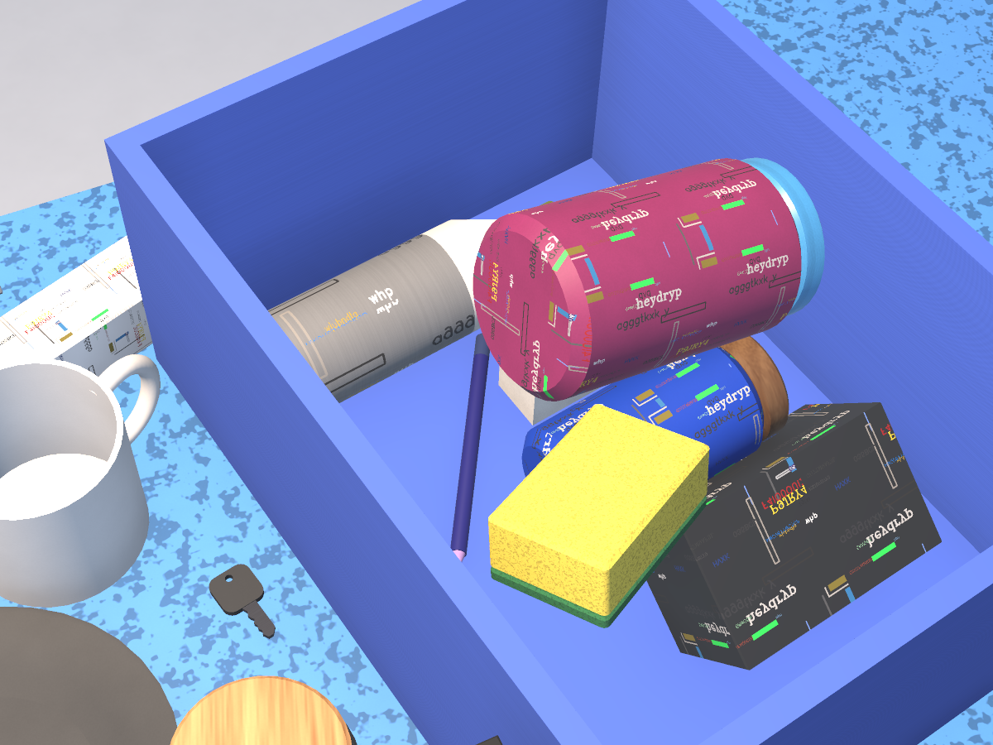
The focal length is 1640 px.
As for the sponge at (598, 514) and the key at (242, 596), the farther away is the key.
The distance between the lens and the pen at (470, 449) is 0.852 m.
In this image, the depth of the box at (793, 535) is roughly 0.748 m.
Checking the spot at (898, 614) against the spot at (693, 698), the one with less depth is the spot at (898, 614).
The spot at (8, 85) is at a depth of 1.954 m.
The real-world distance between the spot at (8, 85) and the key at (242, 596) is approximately 1.315 m.
